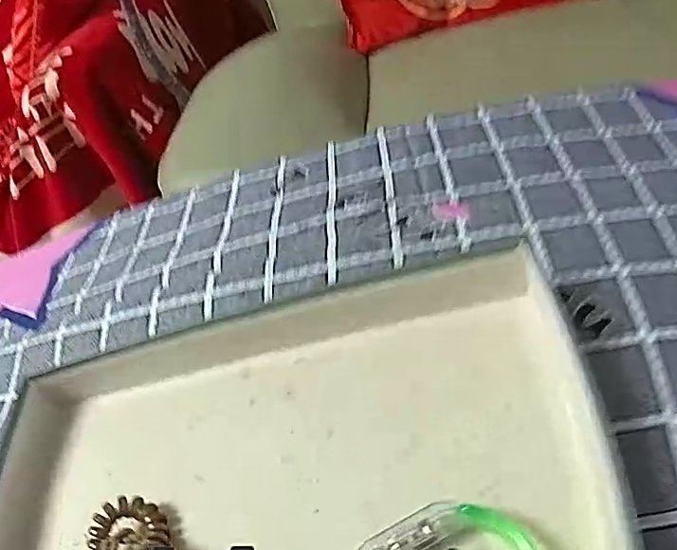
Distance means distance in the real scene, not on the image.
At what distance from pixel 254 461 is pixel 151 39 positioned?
79.3 cm

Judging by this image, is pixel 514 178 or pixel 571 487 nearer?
pixel 571 487

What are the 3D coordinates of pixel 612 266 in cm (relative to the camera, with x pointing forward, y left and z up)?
(27.9, -14.2, 1.2)

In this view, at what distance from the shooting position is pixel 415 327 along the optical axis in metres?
0.285

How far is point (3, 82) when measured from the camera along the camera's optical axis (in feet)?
4.229

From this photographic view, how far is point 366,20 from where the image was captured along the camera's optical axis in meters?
0.845

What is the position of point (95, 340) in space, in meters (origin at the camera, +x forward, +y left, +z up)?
(0.359, 0.159, -0.040)

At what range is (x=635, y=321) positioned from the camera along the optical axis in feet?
0.830

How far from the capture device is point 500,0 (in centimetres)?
78.5

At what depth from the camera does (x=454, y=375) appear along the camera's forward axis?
0.259 meters

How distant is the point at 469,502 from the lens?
213mm

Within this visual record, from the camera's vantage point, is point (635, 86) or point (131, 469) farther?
point (635, 86)

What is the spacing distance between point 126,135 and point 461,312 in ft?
2.202

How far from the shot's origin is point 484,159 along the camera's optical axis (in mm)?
371

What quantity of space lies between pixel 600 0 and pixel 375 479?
2.702ft

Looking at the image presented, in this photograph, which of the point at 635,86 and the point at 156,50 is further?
the point at 156,50

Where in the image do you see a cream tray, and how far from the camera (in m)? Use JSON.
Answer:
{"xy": [308, 362], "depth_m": 0.287}

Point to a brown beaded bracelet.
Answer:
(118, 542)

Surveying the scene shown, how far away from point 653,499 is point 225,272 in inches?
10.78
